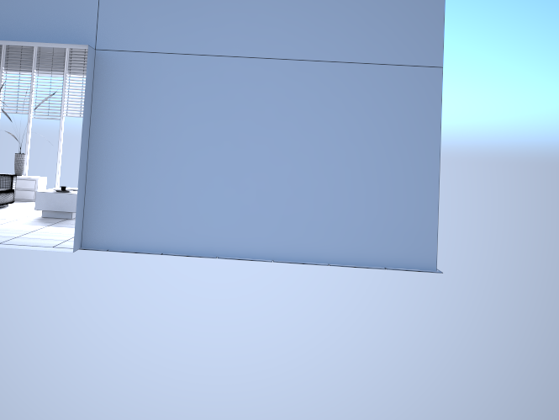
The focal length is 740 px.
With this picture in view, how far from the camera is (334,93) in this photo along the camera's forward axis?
27.0 feet

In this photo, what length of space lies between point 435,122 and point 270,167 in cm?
188

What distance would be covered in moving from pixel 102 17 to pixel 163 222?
241cm

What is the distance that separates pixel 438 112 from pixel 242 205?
7.86ft

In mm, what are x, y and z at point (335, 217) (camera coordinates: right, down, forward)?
(615, 77, 8329)

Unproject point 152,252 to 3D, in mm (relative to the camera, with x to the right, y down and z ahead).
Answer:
(-1398, 475, 8275)

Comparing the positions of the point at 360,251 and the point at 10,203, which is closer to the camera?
the point at 360,251

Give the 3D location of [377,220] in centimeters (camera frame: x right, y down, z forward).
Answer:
(106, 10, 835)

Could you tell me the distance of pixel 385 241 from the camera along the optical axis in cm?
837

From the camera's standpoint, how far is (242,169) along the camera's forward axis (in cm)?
825

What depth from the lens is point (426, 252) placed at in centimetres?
839

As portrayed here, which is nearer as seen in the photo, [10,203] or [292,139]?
[292,139]

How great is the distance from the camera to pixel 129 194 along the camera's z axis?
824 centimetres

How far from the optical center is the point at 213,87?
8178 mm

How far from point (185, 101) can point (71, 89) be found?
6952 millimetres

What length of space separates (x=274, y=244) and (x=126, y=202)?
1.70m

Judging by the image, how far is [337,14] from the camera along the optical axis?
816 centimetres

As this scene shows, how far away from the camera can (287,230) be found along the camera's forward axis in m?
8.32

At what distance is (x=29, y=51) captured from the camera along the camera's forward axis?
568 inches

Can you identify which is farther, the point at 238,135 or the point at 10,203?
the point at 10,203

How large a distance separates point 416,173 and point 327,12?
6.68 feet
